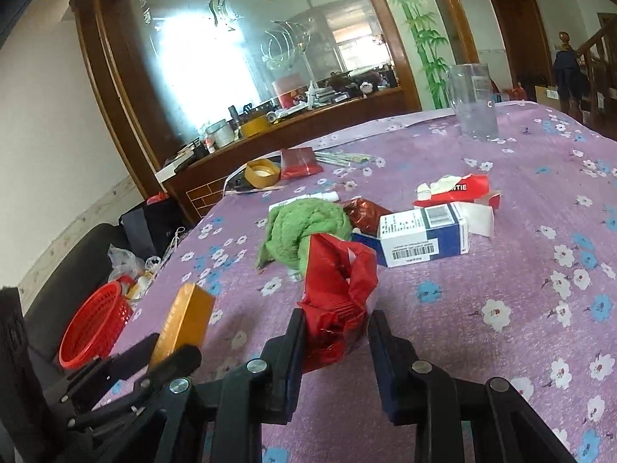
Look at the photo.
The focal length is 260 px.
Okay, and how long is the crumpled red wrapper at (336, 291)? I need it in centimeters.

Approximately 5.9 centimetres

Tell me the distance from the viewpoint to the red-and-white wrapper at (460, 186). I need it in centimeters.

Approximately 21.2 centimetres

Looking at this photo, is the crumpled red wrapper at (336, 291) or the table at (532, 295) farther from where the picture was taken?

The table

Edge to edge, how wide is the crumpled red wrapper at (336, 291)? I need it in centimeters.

Approximately 3.2 centimetres

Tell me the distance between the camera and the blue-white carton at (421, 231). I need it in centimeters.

Approximately 20.5 centimetres

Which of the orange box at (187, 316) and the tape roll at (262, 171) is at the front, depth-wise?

The orange box

